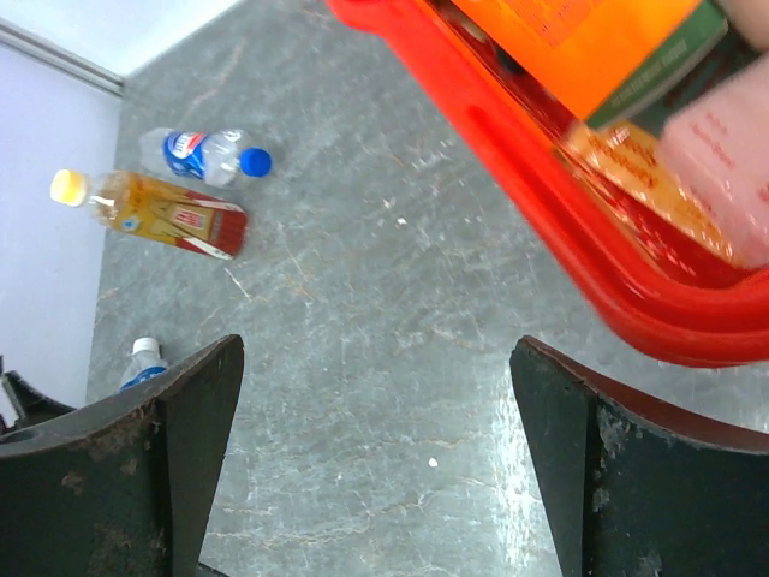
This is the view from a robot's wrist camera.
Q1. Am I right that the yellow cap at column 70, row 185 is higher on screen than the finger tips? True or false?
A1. true

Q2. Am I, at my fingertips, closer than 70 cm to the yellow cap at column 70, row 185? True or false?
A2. true

